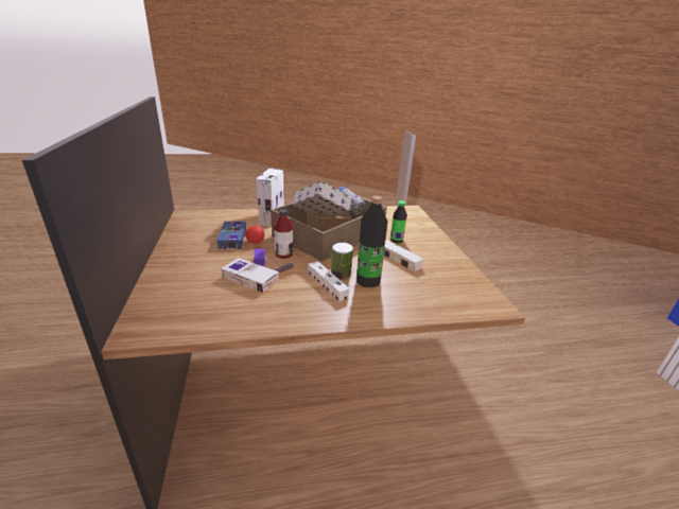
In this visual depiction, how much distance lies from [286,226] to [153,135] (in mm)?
677

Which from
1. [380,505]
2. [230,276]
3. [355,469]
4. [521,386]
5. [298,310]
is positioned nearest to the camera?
[298,310]

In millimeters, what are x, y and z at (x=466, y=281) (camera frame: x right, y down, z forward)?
(458, 98, 1366)

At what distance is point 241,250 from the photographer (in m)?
1.482

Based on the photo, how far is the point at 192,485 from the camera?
4.744ft

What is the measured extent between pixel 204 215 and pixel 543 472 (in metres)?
1.833

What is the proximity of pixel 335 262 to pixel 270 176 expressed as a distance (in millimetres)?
560

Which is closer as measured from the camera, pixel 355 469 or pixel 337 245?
pixel 337 245

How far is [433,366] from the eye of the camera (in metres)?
2.054

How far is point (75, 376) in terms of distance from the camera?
187.0 centimetres

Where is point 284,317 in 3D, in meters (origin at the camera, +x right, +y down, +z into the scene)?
(-0.164, 0.189, 1.135)

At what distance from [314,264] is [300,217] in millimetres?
412

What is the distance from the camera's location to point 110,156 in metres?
1.090

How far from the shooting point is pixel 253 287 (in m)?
1.254

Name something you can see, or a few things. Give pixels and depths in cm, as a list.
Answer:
- box (321, 199): 147.6 cm
- bottle (399, 223): 156.4 cm

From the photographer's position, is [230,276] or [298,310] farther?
[230,276]

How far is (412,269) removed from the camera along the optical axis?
4.622ft

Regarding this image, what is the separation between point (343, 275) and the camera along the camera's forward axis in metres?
1.324
